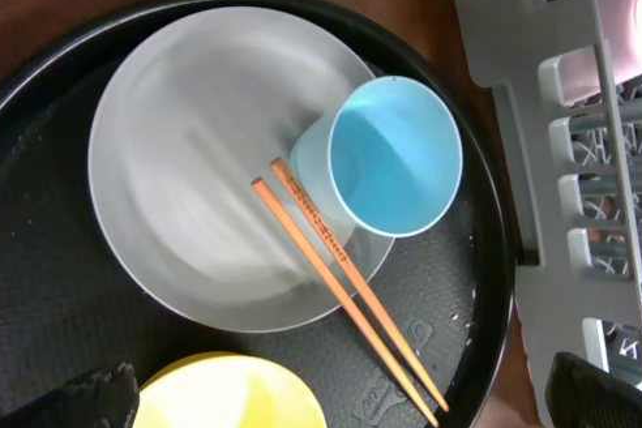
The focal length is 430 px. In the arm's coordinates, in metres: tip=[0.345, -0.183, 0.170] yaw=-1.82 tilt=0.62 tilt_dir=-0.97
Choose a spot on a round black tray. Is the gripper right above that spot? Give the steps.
Round black tray: at (41, 313)
Spot straight below the gripper: (220, 281)
Offset right in the image ~ -0.090 m
Offset up in the image ~ -0.014 m
Image right, in the arm's axes = (cos(yaw), sin(yaw)) = (cos(-1.82), sin(-1.82)) = (-0.247, -0.969)
Image up, in the arm's axes = (-sin(yaw), cos(yaw)) = (0.969, -0.247)
Move = offset right * image right + offset up * image up = -0.090 * (-0.247, -0.969) + (-0.014) * (0.969, -0.247) = (0.009, 0.091) m
Goal = tip + move = (0.345, -0.183) + (0.009, 0.091) = (0.354, -0.092) m
Distance to move = sqrt(0.009**2 + 0.091**2) = 0.091 m
Lined up (within 0.02 m)? 0.091 >= 0.02, so no
